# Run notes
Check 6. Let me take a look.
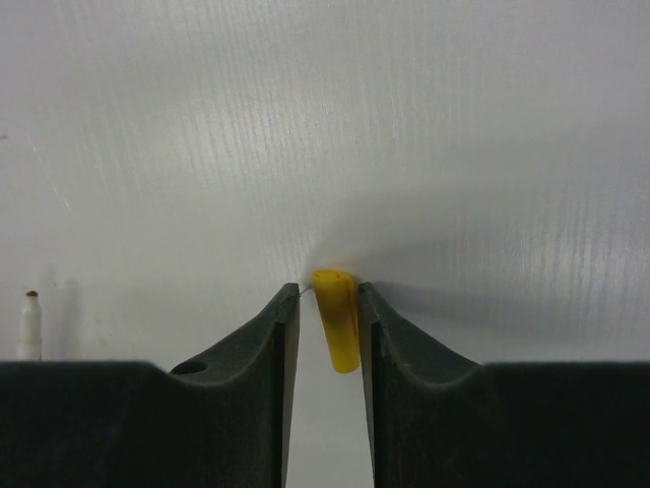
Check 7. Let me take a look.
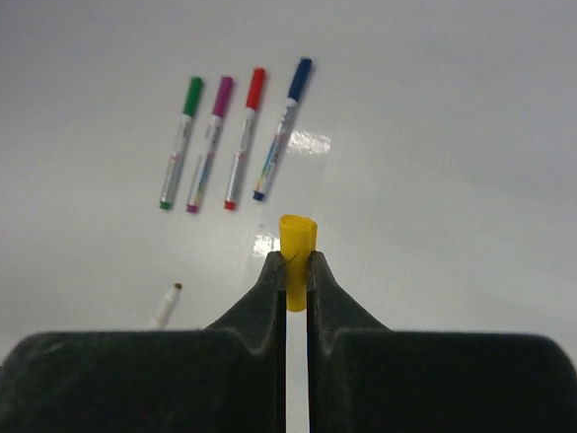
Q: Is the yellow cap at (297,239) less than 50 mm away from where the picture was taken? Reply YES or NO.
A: NO
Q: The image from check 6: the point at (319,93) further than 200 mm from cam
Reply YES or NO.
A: NO
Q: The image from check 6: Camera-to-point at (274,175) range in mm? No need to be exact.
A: about 141 mm
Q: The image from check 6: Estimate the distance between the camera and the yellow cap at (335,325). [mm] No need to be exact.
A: about 148 mm
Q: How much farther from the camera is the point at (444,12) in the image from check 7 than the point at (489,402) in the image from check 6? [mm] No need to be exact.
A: 298 mm
